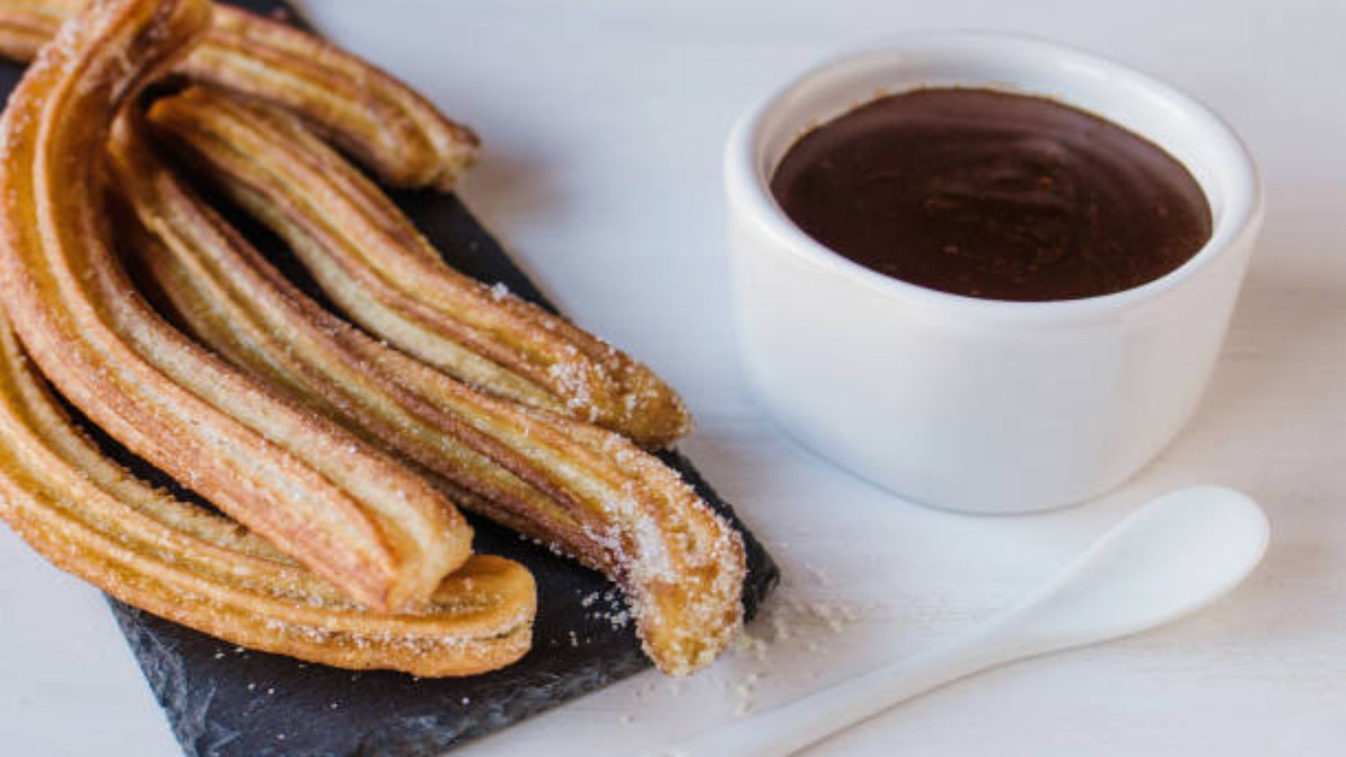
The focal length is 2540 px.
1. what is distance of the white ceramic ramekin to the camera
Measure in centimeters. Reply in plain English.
About 40.6 cm.
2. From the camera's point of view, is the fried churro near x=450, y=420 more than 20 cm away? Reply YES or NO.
YES
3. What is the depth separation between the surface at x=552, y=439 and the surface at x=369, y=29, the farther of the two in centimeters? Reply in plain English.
That's about 16.0 cm.
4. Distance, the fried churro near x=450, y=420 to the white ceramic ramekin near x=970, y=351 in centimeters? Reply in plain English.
Just about 8.6 cm.
